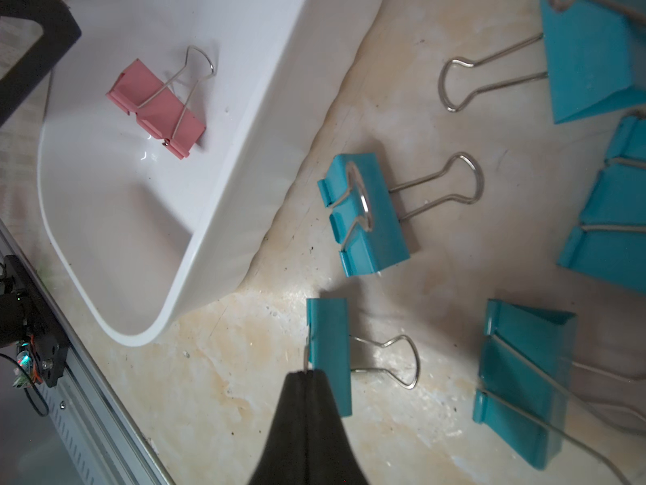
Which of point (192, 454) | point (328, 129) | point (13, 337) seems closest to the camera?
point (328, 129)

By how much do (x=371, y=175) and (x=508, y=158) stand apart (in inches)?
2.17

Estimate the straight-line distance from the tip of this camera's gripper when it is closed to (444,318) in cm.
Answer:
7.4

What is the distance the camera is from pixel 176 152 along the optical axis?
0.174 meters

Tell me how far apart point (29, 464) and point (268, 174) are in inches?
22.86

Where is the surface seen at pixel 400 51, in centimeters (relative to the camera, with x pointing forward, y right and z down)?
(13.3, 3.7, -8.5)

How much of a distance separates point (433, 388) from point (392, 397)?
0.021 metres

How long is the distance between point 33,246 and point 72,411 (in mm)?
215

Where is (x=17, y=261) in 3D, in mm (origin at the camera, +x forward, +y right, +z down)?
(360, -446, 26)

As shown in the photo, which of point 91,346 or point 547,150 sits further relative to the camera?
point 91,346

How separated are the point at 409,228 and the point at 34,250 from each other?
49.3 centimetres

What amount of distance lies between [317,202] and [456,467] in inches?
5.41

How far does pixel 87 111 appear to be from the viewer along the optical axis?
17.2 centimetres

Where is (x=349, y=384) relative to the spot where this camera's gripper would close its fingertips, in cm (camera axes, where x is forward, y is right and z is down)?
(4.4, 2.0, 1.7)

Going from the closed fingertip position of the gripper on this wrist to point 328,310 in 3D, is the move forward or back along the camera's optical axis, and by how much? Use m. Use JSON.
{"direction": "forward", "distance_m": 0.042}

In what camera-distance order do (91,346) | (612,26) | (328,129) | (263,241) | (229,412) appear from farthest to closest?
(91,346) → (229,412) → (263,241) → (328,129) → (612,26)

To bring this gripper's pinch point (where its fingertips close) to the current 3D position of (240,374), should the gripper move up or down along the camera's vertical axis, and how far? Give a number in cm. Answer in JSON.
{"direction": "down", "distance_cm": 3.7}

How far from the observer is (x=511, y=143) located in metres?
0.117

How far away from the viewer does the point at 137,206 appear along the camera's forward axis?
20.9cm

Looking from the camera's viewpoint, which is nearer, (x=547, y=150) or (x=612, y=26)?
(x=612, y=26)

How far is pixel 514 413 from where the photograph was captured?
113 mm

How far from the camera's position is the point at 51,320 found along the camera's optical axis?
1.024ft

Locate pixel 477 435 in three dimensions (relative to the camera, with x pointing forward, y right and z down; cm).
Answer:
(12.9, 6.9, 8.1)

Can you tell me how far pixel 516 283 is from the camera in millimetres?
119

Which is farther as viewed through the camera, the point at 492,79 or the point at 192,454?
the point at 192,454

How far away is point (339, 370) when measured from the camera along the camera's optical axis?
13.7cm

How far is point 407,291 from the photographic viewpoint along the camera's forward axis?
13.8cm
